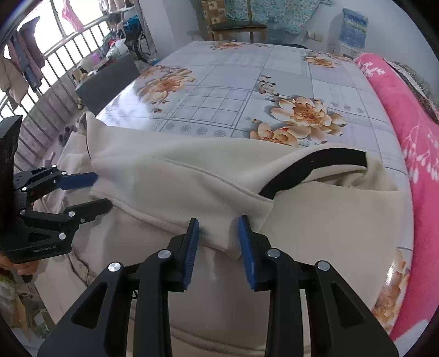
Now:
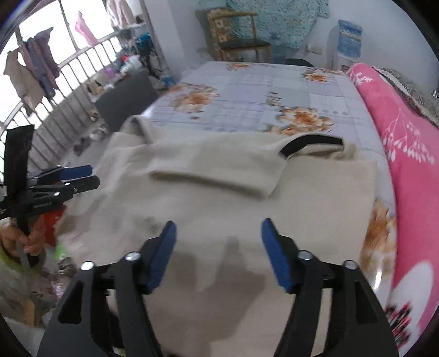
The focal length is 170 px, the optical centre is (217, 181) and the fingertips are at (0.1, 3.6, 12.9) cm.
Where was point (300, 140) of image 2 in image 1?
[306, 160]
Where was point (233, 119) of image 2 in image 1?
[206, 111]
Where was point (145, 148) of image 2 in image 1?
[89, 158]
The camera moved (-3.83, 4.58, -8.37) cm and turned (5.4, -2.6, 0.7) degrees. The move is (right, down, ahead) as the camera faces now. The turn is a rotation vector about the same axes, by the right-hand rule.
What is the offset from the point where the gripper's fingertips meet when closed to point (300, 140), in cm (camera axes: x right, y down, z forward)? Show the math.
In image 1: (306, 160)
Lens distortion: too large to triangulate
Depth by eye ≈ 19.1 cm
Right of the camera ≈ 10.5 cm
Down from the camera ≈ -5.2 cm
From the fingertips = (right, down, depth) − fingertips = (10.5, -5.2, 19.1) − (0.1, 3.6, 12.9) = (10.4, -8.8, 6.2) cm
Between the fingers? no
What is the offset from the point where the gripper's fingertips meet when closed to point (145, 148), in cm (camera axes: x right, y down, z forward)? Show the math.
In image 1: (89, 158)
Lens distortion: too large to triangulate
Depth by eye ≈ 28.0 cm
Right of the camera ≈ -12.7 cm
Down from the camera ≈ -6.0 cm
From the fingertips = (right, down, depth) − fingertips = (-12.7, -6.0, 28.0) − (0.1, 3.6, 12.9) = (-12.8, -9.6, 15.1) cm
Between the fingers? no
